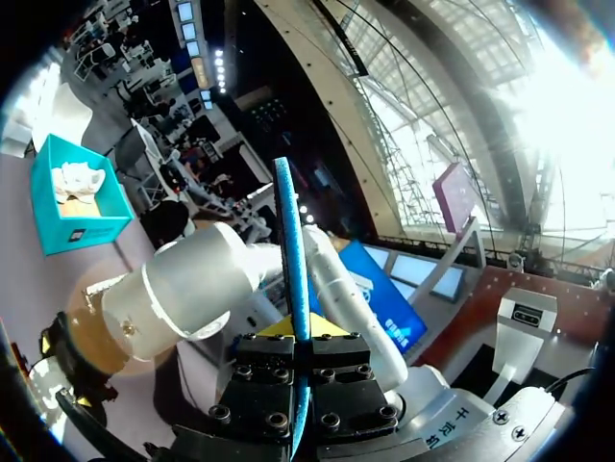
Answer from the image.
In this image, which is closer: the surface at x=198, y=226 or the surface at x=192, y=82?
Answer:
the surface at x=198, y=226
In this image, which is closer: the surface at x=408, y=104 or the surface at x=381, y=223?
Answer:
the surface at x=408, y=104
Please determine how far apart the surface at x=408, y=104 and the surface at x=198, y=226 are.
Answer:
4.81m
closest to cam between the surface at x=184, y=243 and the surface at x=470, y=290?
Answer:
the surface at x=184, y=243
